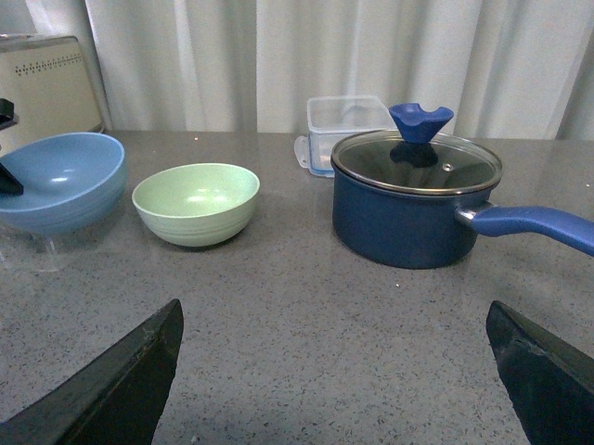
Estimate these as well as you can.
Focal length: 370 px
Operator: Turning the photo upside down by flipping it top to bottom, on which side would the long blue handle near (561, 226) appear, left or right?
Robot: right
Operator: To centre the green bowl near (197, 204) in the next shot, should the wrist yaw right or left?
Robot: left
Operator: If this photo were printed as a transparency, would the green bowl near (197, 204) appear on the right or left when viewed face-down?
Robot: right
